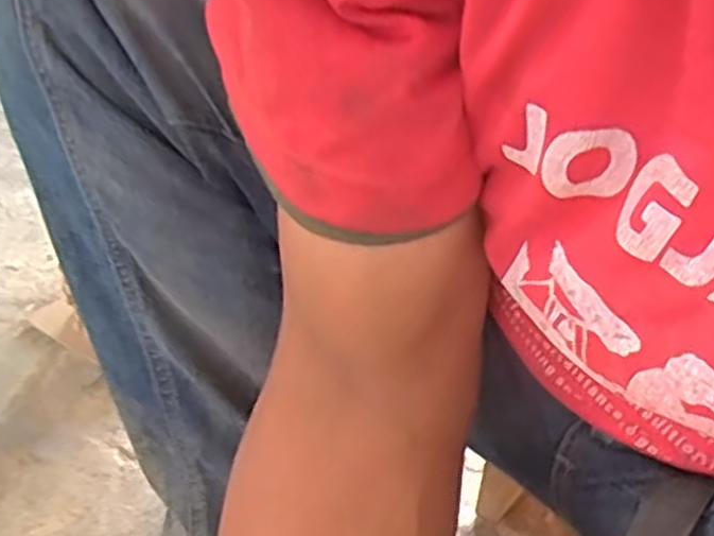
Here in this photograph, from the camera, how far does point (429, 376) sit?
12.53 inches

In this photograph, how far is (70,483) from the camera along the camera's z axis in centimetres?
63.2

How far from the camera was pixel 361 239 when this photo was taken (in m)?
0.269

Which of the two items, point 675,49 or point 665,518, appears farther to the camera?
point 665,518

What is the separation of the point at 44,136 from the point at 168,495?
22.7 cm

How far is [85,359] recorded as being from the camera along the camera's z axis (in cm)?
75.3

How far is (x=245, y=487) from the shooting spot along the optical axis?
331mm

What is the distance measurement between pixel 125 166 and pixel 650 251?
25.9 centimetres

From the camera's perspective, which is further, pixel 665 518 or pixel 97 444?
pixel 97 444

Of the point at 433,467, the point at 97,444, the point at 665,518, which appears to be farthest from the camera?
the point at 97,444

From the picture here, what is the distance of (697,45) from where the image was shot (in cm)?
17.7

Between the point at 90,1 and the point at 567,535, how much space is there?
0.513 m

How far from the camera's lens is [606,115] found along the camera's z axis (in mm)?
201

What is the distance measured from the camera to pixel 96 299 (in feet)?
1.429

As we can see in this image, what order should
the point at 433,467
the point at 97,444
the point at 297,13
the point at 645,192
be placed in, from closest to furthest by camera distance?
the point at 645,192
the point at 297,13
the point at 433,467
the point at 97,444

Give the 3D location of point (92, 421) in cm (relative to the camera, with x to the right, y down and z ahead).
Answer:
(-23.5, 14.0, 69.2)

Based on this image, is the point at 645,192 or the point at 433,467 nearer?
the point at 645,192

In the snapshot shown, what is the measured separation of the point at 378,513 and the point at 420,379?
5.8cm

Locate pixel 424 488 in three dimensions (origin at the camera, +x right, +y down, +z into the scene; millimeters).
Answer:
(29, 96, 326)

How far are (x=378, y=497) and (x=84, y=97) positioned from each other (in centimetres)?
22.7

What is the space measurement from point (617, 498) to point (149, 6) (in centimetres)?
30.7

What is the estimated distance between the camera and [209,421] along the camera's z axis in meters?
0.454

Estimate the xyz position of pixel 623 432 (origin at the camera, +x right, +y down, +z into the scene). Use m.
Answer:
(0.108, 0.068, 0.308)
